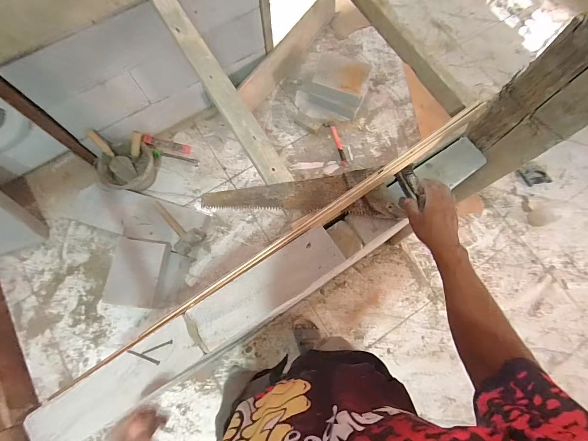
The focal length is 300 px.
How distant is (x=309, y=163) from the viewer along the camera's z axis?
1.482 m

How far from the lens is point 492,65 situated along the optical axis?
154.9cm

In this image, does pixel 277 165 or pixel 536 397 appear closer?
pixel 536 397

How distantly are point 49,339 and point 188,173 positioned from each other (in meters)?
0.891

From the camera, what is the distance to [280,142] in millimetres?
1508

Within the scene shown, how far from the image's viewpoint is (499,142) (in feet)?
2.005

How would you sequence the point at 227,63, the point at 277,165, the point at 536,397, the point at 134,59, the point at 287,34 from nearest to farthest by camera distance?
the point at 536,397, the point at 277,165, the point at 134,59, the point at 227,63, the point at 287,34

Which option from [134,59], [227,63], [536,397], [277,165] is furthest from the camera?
[227,63]

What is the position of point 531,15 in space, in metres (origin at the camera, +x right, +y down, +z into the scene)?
(1.440, -1.241, 1.845)

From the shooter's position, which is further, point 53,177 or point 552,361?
point 53,177

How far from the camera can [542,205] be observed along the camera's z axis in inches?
54.33

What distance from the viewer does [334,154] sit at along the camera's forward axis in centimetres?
147.6

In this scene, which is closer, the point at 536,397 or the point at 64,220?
the point at 536,397

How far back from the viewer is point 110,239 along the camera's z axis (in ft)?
4.446

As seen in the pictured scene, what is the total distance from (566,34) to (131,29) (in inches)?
46.70

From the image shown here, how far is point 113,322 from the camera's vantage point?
51.02 inches

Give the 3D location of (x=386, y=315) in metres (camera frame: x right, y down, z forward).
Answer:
(0.394, 0.404, 1.295)

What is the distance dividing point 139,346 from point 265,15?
131.7cm

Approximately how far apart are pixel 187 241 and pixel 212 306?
0.809 metres

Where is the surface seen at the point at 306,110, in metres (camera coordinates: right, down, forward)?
(0.064, -0.563, 1.552)

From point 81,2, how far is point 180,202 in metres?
0.776

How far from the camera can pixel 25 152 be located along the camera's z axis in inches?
51.13

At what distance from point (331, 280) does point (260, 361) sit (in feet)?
1.463
